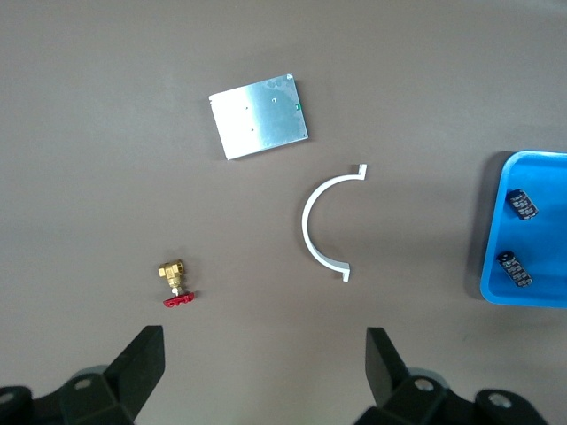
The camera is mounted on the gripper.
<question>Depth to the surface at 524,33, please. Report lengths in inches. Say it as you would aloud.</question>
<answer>Twenty-one inches.</answer>
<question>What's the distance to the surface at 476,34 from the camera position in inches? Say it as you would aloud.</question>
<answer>Twenty-one inches.</answer>
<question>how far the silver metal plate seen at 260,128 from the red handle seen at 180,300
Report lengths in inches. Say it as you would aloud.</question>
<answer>Twelve inches.</answer>
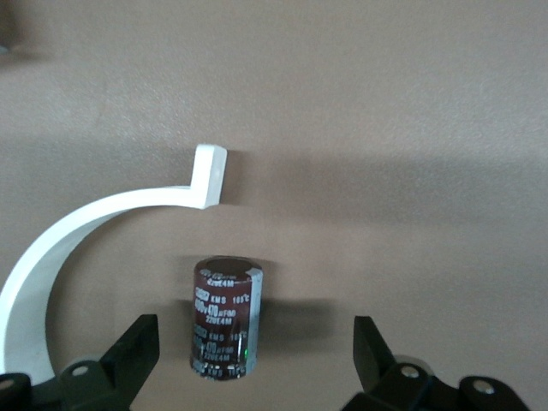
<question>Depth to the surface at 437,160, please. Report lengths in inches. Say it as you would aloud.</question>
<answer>Six inches.</answer>
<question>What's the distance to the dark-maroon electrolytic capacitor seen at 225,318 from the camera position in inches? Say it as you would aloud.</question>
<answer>Five inches.</answer>
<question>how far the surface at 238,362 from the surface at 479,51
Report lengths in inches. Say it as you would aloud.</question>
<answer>Seven inches.</answer>
